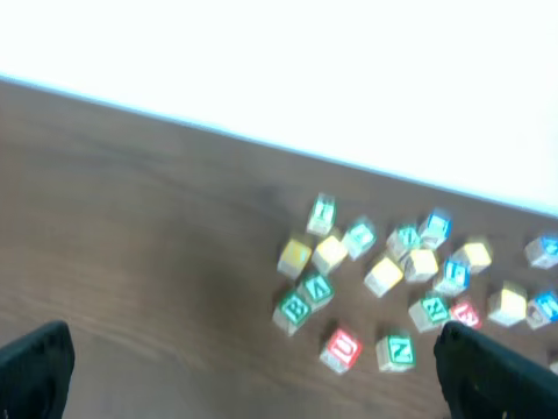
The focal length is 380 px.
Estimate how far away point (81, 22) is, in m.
0.51
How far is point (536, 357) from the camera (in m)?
0.46
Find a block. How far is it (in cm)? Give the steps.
Pixel: (384, 275)
Edges: (370, 289), (395, 263)
Span in pixels = sqrt((395 - 370)**2 + (289 - 263)**2) = 36 px
Real span ~ 4.5 cm
Depth = focal length * real span / span in pixels = 380 * 4.5 / 36 = 47.5 cm
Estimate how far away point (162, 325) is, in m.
0.42
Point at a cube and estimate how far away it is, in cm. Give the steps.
Pixel: (343, 347)
Edges: (329, 367), (351, 337)
Span in pixels = sqrt((351 - 329)**2 + (367 - 337)**2) = 37 px
Real span ~ 4.2 cm
Depth = focal length * real span / span in pixels = 380 * 4.2 / 37 = 43.1 cm
